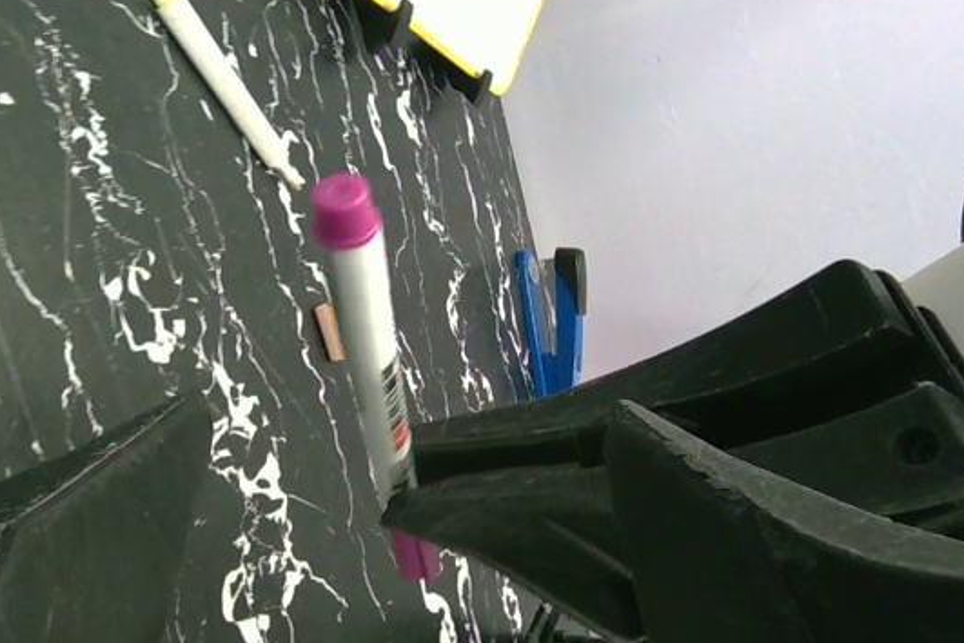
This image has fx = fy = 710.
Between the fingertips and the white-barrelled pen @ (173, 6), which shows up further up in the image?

The white-barrelled pen @ (173, 6).

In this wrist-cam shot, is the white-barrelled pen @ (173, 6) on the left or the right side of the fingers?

Left.

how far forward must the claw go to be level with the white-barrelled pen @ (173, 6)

22.4 cm.

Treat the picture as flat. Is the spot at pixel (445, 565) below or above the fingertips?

Below.

